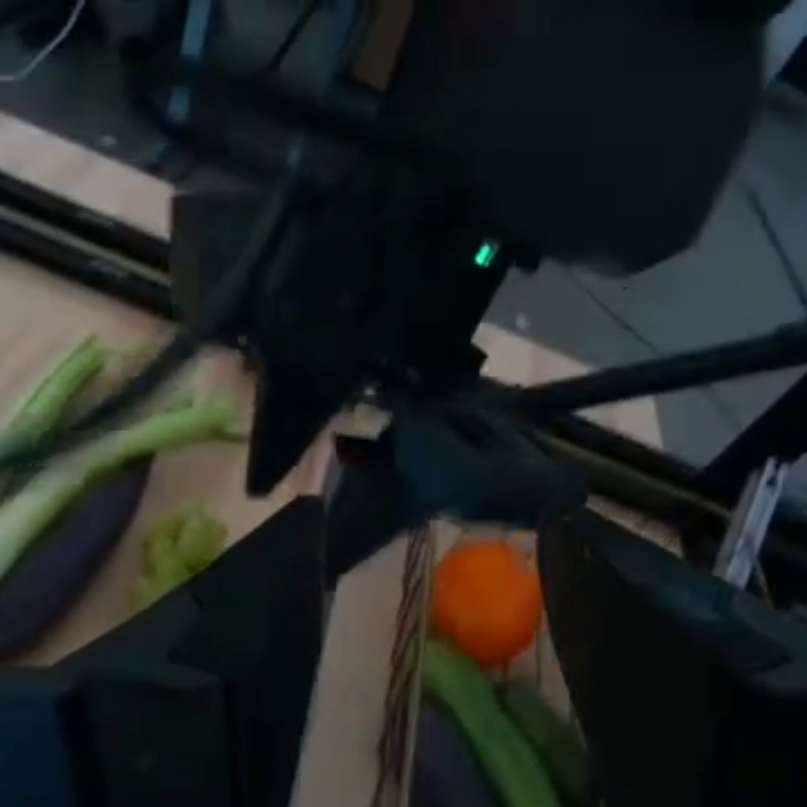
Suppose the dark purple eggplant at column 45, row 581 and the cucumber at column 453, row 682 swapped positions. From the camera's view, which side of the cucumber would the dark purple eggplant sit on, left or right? Right
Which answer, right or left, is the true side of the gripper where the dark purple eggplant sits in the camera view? Left
